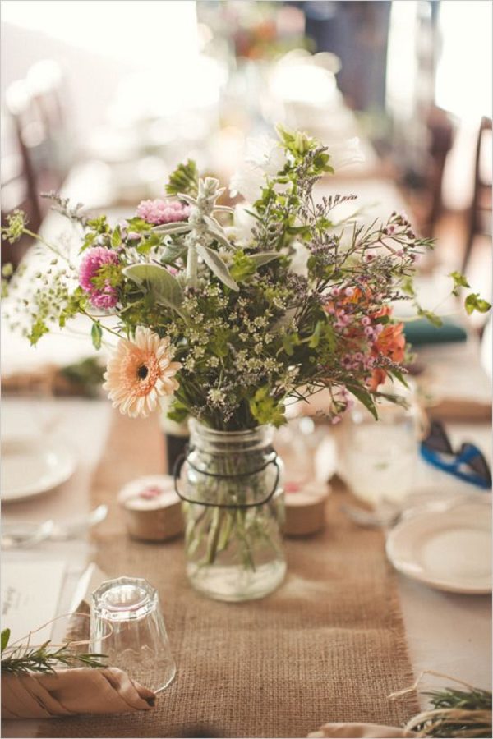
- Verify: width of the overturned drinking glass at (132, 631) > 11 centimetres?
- No
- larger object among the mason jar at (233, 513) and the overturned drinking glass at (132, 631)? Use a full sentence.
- Out of the mason jar at (233, 513) and the overturned drinking glass at (132, 631), the one that is bigger in person is the mason jar.
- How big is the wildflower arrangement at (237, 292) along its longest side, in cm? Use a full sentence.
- A ruler laid along the wildflower arrangement at (237, 292) would read about 38.1 centimetres.
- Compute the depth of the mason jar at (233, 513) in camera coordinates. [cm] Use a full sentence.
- The mason jar at (233, 513) appears at a camera distance of 119.3 centimetres.
